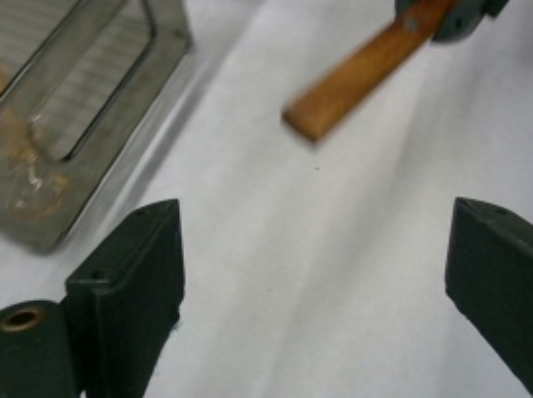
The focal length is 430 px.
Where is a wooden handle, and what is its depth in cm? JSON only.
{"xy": [315, 112], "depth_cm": 13.6}
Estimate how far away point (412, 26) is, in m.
0.154
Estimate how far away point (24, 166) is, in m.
0.161
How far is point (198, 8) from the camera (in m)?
0.266
